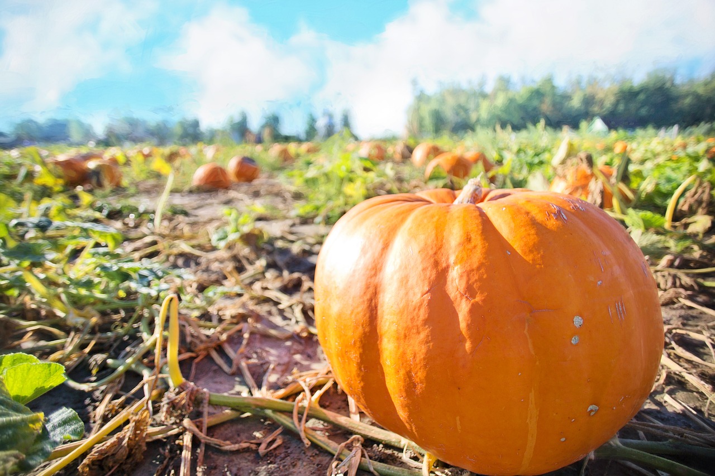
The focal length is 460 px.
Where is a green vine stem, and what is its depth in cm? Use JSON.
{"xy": [314, 412], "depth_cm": 50.4}
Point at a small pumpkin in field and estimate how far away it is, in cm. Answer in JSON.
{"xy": [489, 323], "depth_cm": 38.4}
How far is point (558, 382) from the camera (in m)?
0.38
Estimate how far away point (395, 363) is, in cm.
40.9
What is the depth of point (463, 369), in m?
0.39
